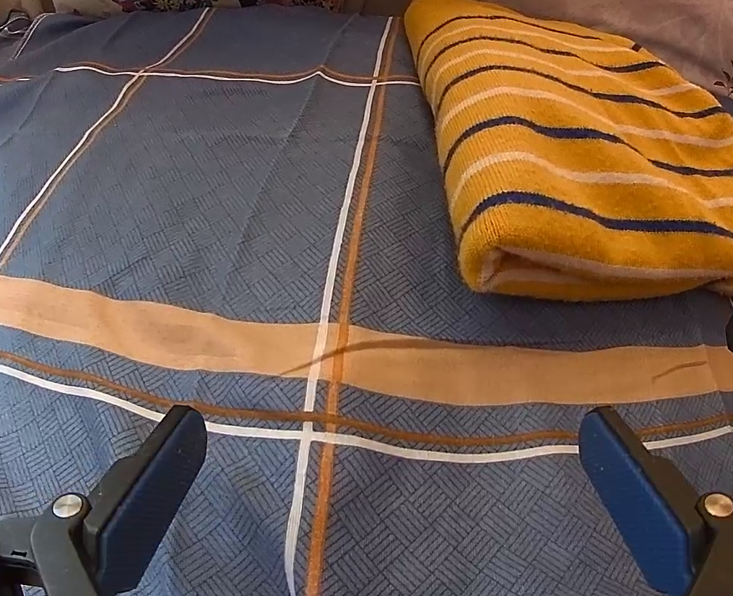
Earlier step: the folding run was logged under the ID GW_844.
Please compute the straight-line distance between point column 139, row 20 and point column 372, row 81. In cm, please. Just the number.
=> 26.5
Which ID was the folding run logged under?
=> GW_844
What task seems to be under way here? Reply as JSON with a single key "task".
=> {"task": "handling or folding a striped knitted item on a bed-like surface"}
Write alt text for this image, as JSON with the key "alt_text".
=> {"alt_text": "An open two-fingered gripper above a blue checked cloth, with a folded yellow striped knit at the upper right"}
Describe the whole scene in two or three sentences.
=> A folded yellow knitted item with navy and pale stripes lies at the upper right on a blue cloth. The cloth has a woven-look pattern crossed by white, orange and tan bands. Two dark gripper fingers with blue pads reach in from the bottom corners, and nothing is held between them.
